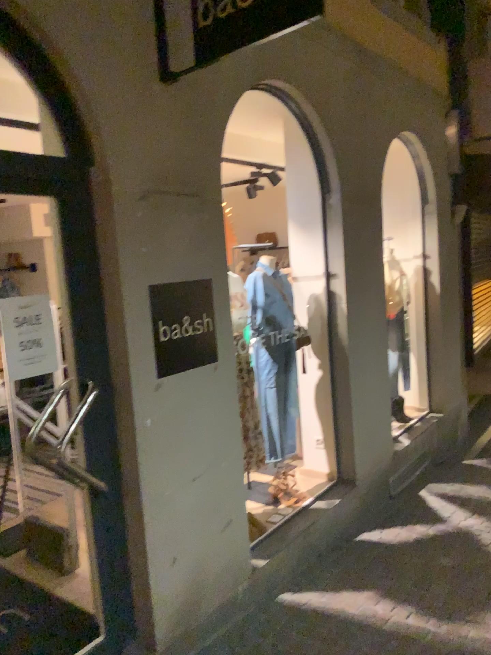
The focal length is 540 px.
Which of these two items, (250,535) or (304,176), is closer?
(250,535)

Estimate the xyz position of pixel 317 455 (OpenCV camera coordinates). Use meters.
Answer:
(0.53, 0.98, 3.95)

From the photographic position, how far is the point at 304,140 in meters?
3.62

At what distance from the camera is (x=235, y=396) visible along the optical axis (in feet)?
9.51

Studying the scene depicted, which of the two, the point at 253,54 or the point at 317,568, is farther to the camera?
the point at 317,568

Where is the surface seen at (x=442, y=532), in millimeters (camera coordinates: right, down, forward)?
(1315, 1407, 3611)

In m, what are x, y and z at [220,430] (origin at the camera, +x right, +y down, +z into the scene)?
(-0.12, 0.54, 2.66)

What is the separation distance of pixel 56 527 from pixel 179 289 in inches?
84.6

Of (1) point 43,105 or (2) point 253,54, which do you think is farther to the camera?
(2) point 253,54

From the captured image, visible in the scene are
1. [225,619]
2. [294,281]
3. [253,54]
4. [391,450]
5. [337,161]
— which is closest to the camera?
[225,619]

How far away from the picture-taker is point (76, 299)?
85.5 inches

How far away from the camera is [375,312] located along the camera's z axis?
4027 millimetres

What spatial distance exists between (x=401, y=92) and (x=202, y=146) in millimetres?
2756

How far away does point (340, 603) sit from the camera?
2807 millimetres

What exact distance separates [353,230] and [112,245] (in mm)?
2149

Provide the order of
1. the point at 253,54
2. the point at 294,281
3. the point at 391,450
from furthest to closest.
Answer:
the point at 391,450 > the point at 294,281 > the point at 253,54

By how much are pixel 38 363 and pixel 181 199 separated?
0.94 meters

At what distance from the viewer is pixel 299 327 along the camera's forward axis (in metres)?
3.76

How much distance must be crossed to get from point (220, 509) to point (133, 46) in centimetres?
210

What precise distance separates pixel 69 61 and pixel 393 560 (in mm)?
3103

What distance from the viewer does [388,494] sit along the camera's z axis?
171 inches

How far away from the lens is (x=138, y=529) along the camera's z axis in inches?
88.9

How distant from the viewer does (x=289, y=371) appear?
3.56 m
